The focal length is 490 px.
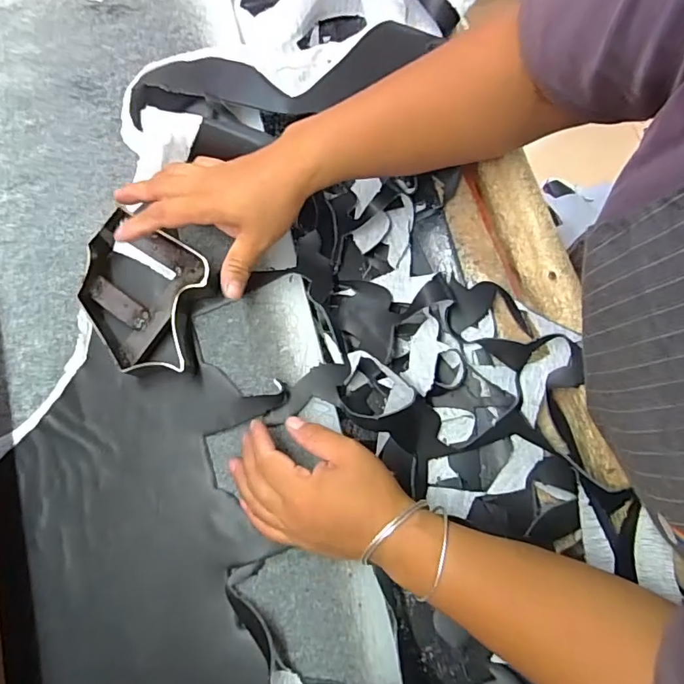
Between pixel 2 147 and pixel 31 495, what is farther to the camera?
pixel 2 147

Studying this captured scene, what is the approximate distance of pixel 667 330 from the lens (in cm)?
23.8

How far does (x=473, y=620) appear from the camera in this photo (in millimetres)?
316

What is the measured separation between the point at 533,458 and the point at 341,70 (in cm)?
41.5

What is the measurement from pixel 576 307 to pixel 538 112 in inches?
6.13

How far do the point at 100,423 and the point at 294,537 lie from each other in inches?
7.75

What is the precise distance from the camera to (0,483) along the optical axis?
0.541 m

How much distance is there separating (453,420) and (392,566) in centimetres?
13.9

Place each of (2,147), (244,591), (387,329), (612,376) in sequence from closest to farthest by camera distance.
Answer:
1. (612,376)
2. (244,591)
3. (387,329)
4. (2,147)

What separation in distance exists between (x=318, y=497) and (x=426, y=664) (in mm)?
182

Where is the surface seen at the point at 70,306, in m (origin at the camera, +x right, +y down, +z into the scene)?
(-0.250, -0.033, 0.452)

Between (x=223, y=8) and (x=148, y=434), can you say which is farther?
(x=223, y=8)

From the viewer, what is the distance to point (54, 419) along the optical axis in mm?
424

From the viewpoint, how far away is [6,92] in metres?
0.506

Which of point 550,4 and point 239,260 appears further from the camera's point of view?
point 239,260

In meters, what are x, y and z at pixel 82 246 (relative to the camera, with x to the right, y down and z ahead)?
(-0.246, -0.091, 0.465)

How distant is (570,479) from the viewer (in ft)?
1.278

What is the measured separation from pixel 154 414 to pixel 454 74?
1.183ft

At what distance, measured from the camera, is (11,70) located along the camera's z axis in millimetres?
512

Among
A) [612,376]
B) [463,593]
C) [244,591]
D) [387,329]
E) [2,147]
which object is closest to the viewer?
[612,376]

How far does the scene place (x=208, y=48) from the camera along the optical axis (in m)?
0.501

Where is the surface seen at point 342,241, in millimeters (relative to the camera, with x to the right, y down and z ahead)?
(0, -96, 468)

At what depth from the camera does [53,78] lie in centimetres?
50.7
